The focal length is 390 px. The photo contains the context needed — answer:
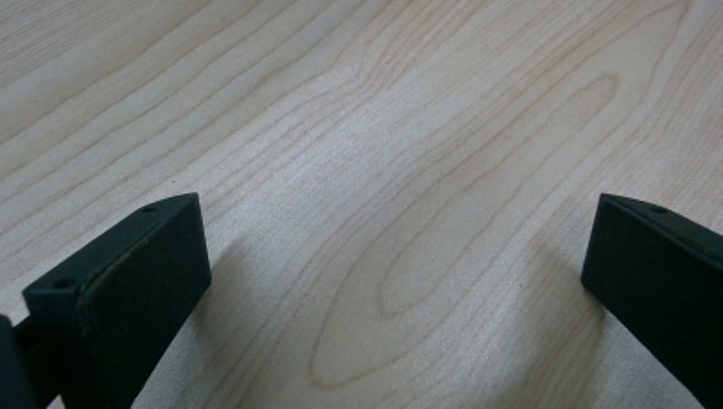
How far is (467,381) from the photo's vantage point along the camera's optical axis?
0.100 m

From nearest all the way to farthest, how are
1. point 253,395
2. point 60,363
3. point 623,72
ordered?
point 60,363 → point 253,395 → point 623,72

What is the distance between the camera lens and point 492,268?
0.369 feet

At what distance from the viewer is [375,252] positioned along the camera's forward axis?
11.5 cm

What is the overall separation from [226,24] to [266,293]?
0.363 ft

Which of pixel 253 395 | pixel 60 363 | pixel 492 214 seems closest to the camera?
pixel 60 363

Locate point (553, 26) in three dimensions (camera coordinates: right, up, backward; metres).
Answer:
(0.077, 0.072, -0.155)

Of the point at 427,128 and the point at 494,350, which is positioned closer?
the point at 494,350

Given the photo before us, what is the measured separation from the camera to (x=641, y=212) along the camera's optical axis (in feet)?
0.252

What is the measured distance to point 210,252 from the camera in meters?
0.114

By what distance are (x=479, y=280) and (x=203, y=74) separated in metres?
0.120

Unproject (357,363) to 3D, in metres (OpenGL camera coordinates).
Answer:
(-0.001, -0.042, -0.102)

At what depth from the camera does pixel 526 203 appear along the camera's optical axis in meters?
0.121

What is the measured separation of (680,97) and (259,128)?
0.496ft

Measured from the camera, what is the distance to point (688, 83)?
14.2cm

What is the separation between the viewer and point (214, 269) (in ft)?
0.366

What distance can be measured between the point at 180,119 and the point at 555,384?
141 mm

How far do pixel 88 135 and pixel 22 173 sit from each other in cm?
2.2

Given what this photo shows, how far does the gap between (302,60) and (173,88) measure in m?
0.048

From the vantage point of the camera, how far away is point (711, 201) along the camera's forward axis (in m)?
0.122

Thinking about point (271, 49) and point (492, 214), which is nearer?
point (492, 214)

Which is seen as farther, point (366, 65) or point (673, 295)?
point (366, 65)

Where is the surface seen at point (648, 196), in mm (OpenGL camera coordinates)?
(92, 3, -123)
